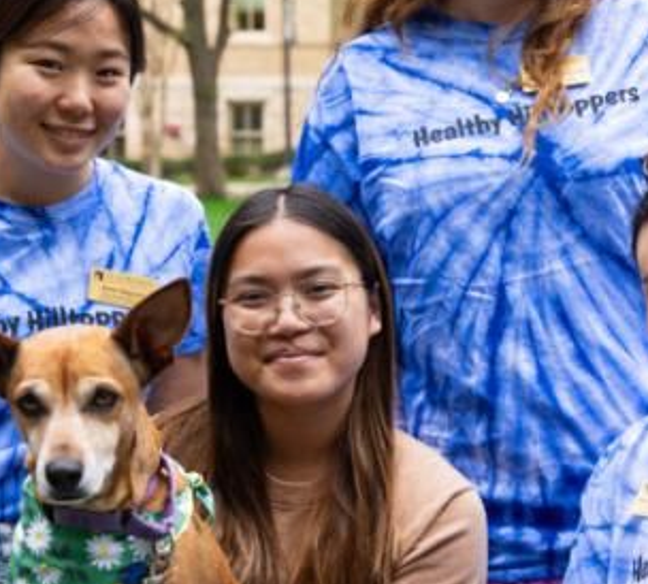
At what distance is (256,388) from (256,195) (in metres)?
0.36

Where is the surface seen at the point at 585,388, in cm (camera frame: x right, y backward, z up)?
(48, -290, -18)

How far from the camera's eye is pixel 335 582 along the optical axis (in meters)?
2.65

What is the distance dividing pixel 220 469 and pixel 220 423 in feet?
0.27

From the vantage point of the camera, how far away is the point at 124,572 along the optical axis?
210cm

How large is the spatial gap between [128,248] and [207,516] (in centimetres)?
62

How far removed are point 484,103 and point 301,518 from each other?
2.77 feet

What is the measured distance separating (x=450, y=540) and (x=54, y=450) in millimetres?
870

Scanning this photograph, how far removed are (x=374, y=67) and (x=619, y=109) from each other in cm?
48

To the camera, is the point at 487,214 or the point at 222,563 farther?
the point at 487,214

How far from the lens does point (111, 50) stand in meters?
2.72

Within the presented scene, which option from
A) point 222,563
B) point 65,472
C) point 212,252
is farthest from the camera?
point 212,252

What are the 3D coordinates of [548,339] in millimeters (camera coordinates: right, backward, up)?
(412, -2904, -88)

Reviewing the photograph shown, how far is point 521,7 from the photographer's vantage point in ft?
10.1

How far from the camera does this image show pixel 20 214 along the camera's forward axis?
276cm

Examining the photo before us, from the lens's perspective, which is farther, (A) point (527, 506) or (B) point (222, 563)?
(A) point (527, 506)

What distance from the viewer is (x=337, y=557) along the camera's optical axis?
104 inches

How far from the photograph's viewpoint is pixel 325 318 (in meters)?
2.69

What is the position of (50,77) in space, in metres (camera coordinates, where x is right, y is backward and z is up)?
(-0.45, -2.68, 0.35)

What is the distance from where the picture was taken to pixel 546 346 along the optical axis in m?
2.91

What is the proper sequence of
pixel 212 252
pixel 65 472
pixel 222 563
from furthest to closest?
1. pixel 212 252
2. pixel 222 563
3. pixel 65 472

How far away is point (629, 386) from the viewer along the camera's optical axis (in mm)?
2910
